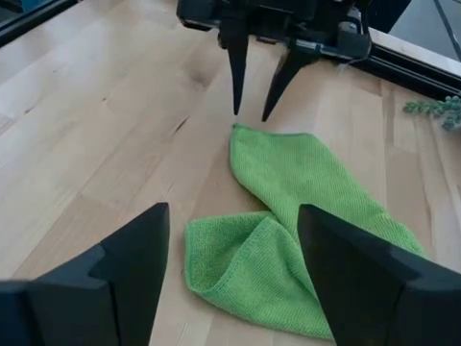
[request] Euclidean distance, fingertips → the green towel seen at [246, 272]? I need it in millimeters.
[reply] ~133 mm
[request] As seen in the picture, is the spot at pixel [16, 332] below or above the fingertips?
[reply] below
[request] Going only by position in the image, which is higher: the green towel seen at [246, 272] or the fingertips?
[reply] the fingertips
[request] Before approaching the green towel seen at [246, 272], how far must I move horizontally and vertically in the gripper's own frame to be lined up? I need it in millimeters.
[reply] right by 19 mm, down by 92 mm
